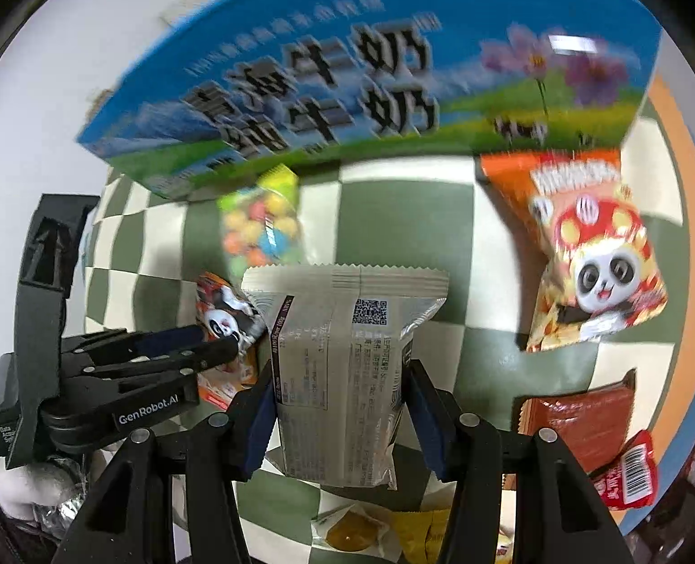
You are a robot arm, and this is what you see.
1. Along the viewing direction, how far away is the blue-and-green milk carton box at [345, 96]?
0.11 meters
2. Checking: how far is the spot at pixel [532, 489] from my camera right now?
0.04 meters
3. From the camera's viewpoint, is the silver-grey snack packet at [340, 358] closer in than the spot at pixel [165, 267]?
yep
